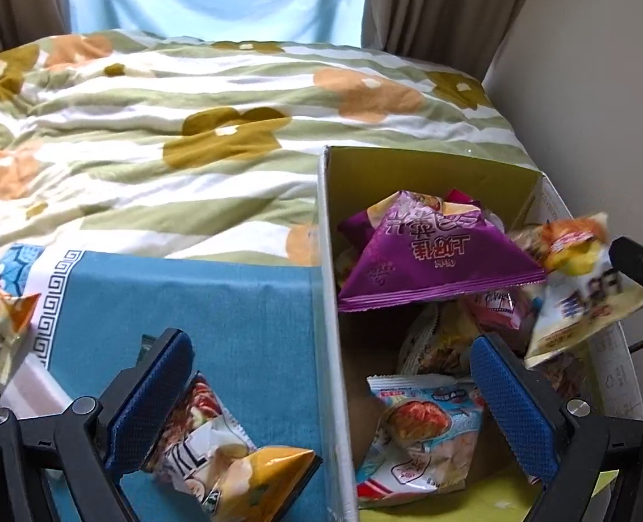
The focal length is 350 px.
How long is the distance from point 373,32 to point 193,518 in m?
1.399

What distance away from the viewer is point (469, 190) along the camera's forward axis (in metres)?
0.319

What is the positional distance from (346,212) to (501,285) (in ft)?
0.514

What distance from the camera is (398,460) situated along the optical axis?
21.4 centimetres

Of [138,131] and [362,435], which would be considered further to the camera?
[138,131]

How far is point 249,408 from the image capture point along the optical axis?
10.79 inches

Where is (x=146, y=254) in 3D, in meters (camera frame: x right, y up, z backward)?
(-0.286, 0.008, -0.524)

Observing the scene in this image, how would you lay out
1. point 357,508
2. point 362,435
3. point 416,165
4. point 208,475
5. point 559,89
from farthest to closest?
point 559,89
point 416,165
point 362,435
point 208,475
point 357,508

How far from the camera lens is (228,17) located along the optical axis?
1.066 m

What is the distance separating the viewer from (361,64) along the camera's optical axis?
0.947 m

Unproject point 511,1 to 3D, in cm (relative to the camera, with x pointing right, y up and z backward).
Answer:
(66.7, 90.6, -84.5)

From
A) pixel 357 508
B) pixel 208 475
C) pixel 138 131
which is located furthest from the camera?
pixel 138 131

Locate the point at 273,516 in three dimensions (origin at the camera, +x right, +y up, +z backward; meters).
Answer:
(-0.035, -0.180, -0.196)

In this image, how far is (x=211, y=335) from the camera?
305 millimetres

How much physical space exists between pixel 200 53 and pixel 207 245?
2.233ft

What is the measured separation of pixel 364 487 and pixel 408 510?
4.2 cm

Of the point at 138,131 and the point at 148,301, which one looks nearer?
the point at 148,301

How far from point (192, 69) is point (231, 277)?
29.39 inches

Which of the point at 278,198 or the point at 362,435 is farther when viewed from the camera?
the point at 278,198

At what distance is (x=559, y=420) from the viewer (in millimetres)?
62

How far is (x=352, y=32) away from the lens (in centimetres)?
118.8

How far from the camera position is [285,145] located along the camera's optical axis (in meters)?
0.694

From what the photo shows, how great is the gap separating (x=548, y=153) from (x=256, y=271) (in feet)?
3.187
